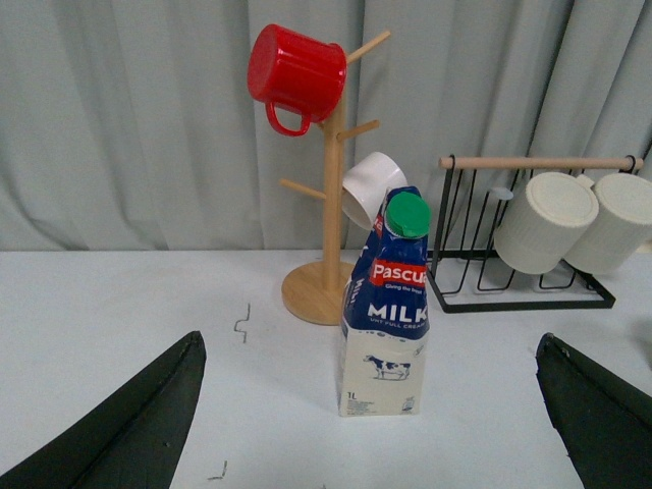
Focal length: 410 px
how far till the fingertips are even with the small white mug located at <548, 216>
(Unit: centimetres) 29.8 cm more.
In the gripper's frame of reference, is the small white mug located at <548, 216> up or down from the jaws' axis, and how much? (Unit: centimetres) Go 10.7 cm down.
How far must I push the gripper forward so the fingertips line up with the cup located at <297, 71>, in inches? Looks like 11.6 in.
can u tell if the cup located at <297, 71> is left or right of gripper Left, I think.
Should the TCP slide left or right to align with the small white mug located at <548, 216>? I'm going with right.
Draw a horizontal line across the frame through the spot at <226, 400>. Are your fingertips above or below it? The fingertips appear above the spot at <226, 400> in the frame.
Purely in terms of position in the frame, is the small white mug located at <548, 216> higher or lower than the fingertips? In the frame, the small white mug located at <548, 216> appears higher than the fingertips.
